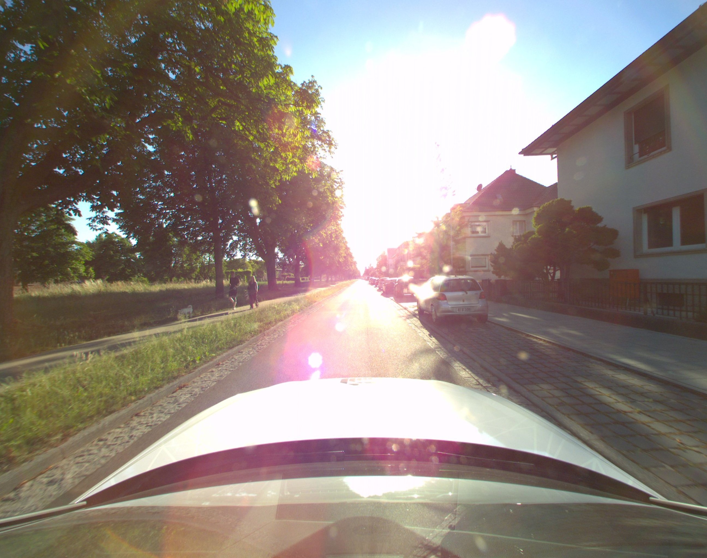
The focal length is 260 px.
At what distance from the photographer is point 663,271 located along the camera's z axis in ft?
27.5

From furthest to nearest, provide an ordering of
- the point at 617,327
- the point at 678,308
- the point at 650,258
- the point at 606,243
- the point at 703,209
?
the point at 606,243
the point at 650,258
the point at 678,308
the point at 703,209
the point at 617,327

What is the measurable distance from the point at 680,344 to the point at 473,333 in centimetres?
351

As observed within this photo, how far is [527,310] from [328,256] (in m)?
37.4

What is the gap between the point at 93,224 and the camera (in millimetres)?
10761

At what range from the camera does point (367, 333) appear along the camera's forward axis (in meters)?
7.16

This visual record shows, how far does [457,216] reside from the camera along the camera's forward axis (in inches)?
898

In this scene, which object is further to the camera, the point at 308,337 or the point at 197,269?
the point at 197,269

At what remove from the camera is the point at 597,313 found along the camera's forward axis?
744cm

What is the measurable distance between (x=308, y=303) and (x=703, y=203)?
48.1ft

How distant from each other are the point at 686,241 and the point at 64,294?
28.8 metres

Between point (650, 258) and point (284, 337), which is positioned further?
point (650, 258)

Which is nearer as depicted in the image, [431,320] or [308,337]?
[308,337]

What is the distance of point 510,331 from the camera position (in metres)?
6.72

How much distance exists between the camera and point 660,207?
8561 millimetres

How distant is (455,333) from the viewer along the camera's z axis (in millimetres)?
6937

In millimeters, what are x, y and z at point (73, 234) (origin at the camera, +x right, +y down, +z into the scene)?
(-9953, -1484, 9232)

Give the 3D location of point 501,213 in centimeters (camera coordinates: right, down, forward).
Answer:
(1290, -569, 2388)

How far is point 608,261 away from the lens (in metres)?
8.96

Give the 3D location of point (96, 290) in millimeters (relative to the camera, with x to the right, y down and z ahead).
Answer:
(-18040, 890, 18232)

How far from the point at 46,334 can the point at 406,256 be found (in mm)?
54501

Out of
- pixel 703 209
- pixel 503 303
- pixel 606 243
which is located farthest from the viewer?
pixel 503 303

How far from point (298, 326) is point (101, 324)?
5433mm
